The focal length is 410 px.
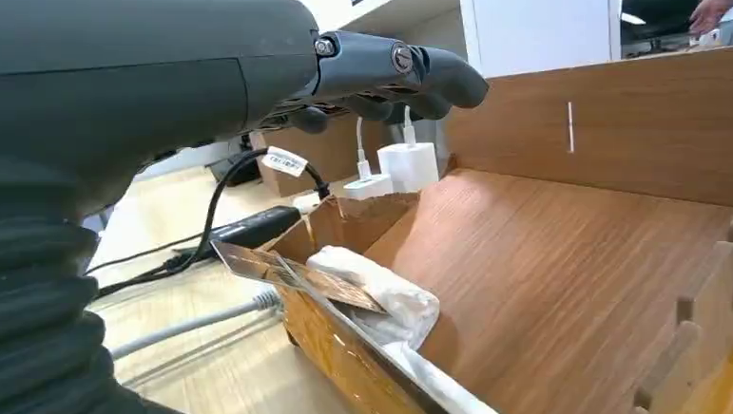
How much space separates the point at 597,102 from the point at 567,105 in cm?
1.5

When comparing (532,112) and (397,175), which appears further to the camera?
(397,175)

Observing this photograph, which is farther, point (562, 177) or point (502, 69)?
point (502, 69)

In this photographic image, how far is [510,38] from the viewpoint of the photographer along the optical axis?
1.150 feet

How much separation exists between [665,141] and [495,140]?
92 millimetres

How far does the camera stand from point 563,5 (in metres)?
0.37

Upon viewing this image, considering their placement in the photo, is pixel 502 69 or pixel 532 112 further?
pixel 502 69

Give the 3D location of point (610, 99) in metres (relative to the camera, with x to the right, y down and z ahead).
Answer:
(0.104, -0.046, 0.169)

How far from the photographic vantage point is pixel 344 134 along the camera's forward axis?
0.69m

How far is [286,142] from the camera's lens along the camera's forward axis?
26.27 inches

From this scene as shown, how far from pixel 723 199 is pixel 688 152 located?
0.02 meters

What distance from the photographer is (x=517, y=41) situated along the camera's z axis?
0.35 meters

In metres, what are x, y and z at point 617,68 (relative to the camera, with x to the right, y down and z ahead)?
(0.102, -0.056, 0.162)

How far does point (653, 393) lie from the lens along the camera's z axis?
77mm

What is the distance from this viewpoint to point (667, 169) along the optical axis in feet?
0.52

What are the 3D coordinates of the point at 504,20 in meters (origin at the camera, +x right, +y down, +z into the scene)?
(0.118, -0.159, 0.345)

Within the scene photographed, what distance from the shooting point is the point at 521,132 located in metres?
0.22

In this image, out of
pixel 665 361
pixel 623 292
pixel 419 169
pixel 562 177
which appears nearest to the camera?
pixel 665 361

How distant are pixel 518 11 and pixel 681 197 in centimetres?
25.4

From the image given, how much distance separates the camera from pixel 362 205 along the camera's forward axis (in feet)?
0.81

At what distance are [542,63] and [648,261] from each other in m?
0.28

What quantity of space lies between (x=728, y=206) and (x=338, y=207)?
17.8 cm

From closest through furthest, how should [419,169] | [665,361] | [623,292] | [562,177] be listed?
[665,361], [623,292], [562,177], [419,169]
